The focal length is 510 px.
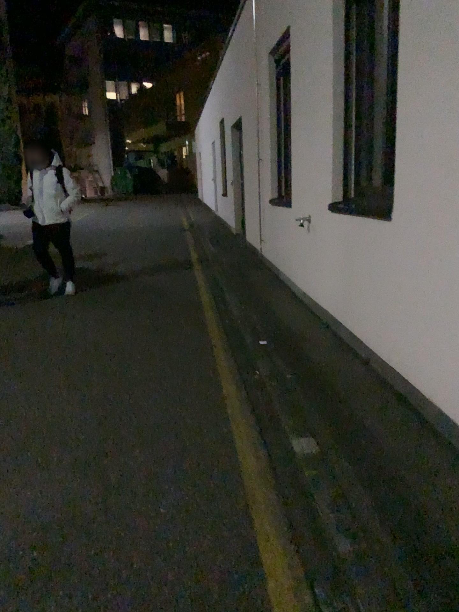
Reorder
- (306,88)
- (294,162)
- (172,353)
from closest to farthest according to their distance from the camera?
(172,353), (306,88), (294,162)

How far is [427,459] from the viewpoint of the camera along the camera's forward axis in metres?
2.34

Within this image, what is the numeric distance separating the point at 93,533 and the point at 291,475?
2.97ft

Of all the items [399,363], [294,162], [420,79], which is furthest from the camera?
[294,162]

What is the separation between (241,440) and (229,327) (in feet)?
6.10

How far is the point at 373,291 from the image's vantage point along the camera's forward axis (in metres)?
3.30

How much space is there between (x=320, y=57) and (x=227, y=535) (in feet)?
11.9

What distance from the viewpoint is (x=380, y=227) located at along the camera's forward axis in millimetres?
3139

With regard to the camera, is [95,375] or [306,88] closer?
[95,375]

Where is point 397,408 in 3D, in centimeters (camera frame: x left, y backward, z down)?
(-93, -281, 61)

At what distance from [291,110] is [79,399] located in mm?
3229

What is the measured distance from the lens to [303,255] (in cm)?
486

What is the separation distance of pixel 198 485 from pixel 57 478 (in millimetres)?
665

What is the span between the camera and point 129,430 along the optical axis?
279 centimetres

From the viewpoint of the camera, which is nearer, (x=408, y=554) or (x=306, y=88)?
(x=408, y=554)

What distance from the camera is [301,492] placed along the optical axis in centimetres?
222

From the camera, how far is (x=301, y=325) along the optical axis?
4.35 metres

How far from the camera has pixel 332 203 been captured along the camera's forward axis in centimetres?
397

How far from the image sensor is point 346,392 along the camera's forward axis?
10.1 ft

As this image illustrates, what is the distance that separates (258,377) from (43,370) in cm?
154

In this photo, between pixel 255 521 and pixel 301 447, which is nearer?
pixel 255 521

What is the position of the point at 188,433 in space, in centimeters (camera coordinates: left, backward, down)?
(21, -275, 72)

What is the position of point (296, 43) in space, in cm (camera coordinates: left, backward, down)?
(-60, -449, -226)
